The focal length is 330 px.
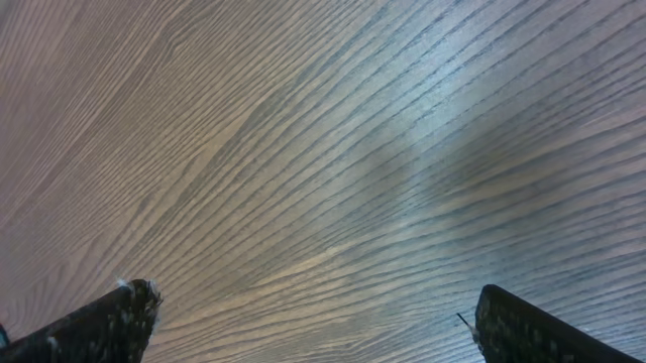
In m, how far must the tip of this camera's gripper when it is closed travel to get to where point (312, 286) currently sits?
0.170

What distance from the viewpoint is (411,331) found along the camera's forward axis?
232 mm

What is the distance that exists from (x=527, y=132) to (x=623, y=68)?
0.163ft

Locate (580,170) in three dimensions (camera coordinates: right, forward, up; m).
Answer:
(0.142, 0.176, 0.005)

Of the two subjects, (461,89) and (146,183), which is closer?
(461,89)

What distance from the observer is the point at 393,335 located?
9.39 inches

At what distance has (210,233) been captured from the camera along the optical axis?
289mm

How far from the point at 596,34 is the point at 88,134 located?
409 mm

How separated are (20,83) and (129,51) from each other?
0.576ft

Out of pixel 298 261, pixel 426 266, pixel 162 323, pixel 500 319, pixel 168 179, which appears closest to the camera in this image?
pixel 500 319

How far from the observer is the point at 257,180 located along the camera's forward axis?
259 mm

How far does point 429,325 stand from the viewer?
0.226m

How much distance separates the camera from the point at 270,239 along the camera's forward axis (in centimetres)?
26.5

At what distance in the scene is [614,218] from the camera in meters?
0.174

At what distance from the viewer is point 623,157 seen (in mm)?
168

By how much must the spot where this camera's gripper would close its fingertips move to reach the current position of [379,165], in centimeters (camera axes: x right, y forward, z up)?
(3.9, 12.4, 4.4)

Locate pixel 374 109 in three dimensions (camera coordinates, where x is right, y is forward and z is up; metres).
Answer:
(0.036, 0.213, 0.046)

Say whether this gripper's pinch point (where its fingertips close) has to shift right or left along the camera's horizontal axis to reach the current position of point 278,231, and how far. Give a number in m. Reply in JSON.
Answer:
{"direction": "left", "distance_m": 0.033}

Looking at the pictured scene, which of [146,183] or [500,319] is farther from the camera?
[146,183]

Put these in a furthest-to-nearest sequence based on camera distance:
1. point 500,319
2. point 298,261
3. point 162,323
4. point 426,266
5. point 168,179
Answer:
point 162,323 → point 168,179 → point 298,261 → point 426,266 → point 500,319

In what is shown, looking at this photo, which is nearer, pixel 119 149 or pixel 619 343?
pixel 619 343

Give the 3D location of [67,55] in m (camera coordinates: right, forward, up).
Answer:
(-0.249, 0.319, 0.122)

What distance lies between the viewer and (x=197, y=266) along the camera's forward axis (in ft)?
0.995

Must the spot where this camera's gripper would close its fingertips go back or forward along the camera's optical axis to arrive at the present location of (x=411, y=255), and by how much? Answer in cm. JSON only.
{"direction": "forward", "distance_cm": 12.7}

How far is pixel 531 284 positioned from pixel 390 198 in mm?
99

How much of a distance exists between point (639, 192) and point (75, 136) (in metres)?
0.456

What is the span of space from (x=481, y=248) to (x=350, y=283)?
9.5 cm
